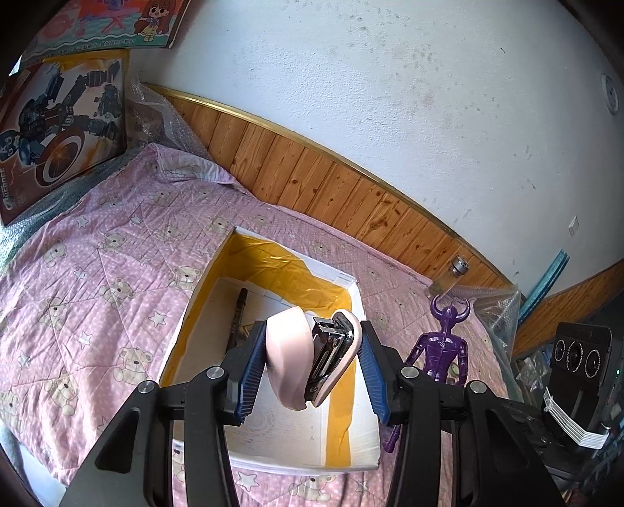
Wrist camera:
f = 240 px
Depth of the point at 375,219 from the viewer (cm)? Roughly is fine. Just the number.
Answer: 74
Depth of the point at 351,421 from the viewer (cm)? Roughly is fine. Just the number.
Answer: 25
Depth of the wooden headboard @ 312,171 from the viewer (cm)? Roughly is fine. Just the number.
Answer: 66
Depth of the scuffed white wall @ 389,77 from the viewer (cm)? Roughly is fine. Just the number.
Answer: 48
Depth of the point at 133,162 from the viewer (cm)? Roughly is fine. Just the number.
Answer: 47
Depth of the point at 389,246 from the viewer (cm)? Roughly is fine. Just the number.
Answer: 80
